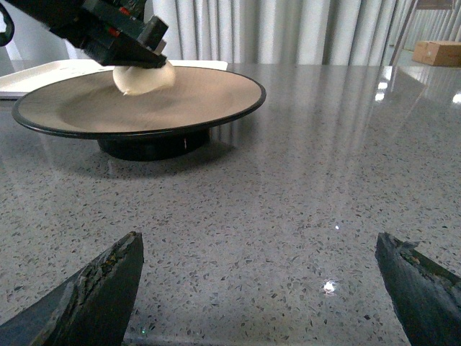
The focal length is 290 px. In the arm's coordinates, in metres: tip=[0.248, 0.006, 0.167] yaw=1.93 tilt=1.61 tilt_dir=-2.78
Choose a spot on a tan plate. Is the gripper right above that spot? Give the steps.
Tan plate: at (85, 106)
Going straight down, the gripper lands at: (252, 330)
Gap right in the picture ≈ -0.158 m
Gap up in the picture ≈ 0.212 m
Picture right, in the arm's axes = (cos(yaw), sin(yaw)) = (cos(1.93), sin(1.93)) = (-0.352, 0.936)
Picture up, in the arm's axes = (-sin(yaw), cos(yaw)) = (-0.936, -0.352)
Move = gap right × picture right + gap up × picture up = -0.158 × (-0.352, 0.936) + 0.212 × (-0.936, -0.352) = (-0.143, -0.223) m
New position = tip + move = (0.248, 0.006) + (-0.143, -0.223) = (0.105, -0.217) m
Length of the move = √((-0.143)² + (-0.223)²) = 0.265 m
Lined up (within 0.02 m)? 0.265 ≥ 0.02, so no
